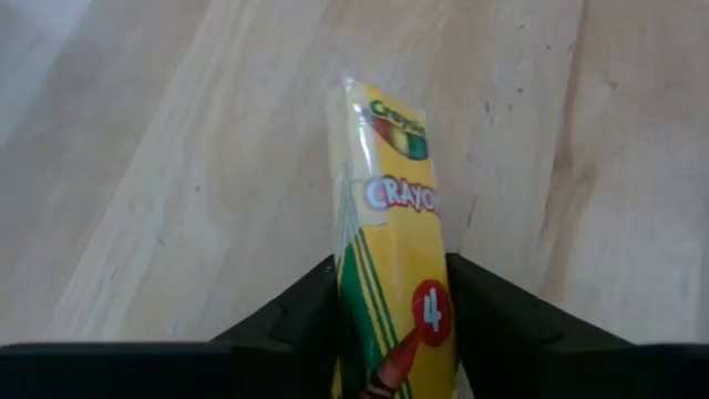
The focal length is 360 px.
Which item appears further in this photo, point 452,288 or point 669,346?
point 452,288

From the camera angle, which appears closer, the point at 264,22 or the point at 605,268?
the point at 605,268

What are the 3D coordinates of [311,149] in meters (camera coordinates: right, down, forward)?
(-0.015, -0.018, 0.120)

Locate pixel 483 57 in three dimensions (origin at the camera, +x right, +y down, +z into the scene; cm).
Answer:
(4.4, -5.1, 12.4)

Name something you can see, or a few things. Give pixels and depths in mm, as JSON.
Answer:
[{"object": "yellow crayon pack", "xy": [393, 249], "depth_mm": 83}]

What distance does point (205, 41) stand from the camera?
0.429 ft

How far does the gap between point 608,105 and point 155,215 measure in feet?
0.506

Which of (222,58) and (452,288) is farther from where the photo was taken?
(222,58)

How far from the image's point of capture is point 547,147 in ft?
0.382

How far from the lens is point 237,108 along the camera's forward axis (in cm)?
12.5

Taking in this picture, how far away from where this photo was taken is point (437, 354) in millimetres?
82

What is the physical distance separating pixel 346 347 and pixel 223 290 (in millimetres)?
49

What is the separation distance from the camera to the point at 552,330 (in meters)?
0.061

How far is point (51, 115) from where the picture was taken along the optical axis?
12.5 cm

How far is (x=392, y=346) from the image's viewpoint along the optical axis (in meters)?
0.077

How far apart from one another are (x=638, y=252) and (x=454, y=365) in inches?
2.73

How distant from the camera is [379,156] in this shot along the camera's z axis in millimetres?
90
